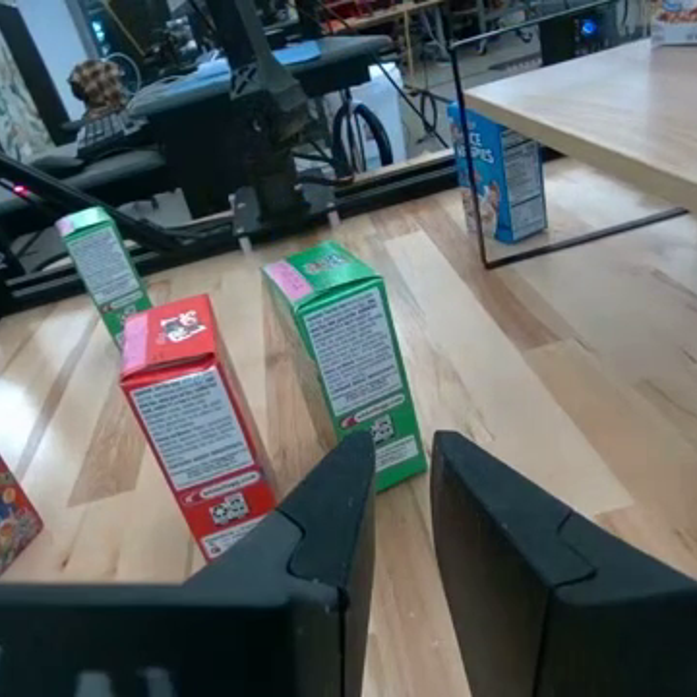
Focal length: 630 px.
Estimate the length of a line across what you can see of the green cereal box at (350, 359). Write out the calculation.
Real size: about 13.1 cm
Endpoints: (312, 249), (393, 483)
Size in pixels = sqrt((393 - 312)^2 + (483 - 249)^2) = 248 px
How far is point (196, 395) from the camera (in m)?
0.26
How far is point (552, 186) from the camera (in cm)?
66.8
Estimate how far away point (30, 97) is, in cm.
503.1
